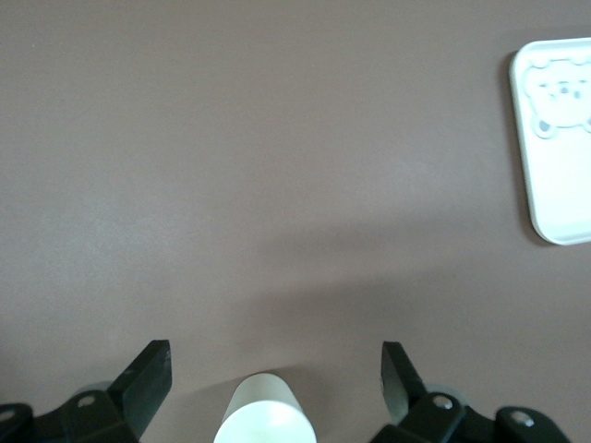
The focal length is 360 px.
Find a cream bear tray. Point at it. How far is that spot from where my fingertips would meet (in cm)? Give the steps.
Where the fingertips would meet: pixel (275, 360), depth ≈ 16.4 cm
Cream bear tray: pixel (550, 71), depth ≈ 39.7 cm
Ahead = object depth - fingertip depth = 39.7 - 16.4 = 23.3 cm
Right of the fingertips ≈ 29.3 cm
Down from the fingertips ≈ -23.5 cm
Total distance = √(ahead² + right² + down²) = √(23.3² + 29.3² + (-23.5)²) = 44.2 cm
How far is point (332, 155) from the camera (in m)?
0.361
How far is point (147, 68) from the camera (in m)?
0.338
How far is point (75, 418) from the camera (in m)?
0.097
